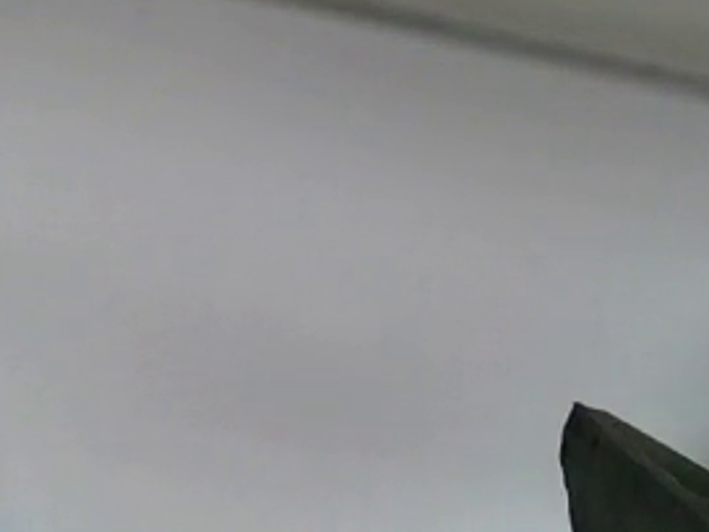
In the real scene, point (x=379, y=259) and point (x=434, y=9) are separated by 19cm, point to point.
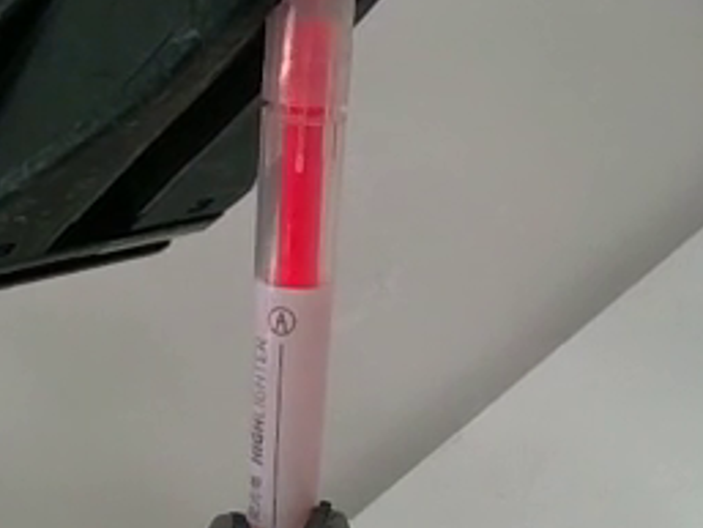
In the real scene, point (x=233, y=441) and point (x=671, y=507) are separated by 31cm, point to point.
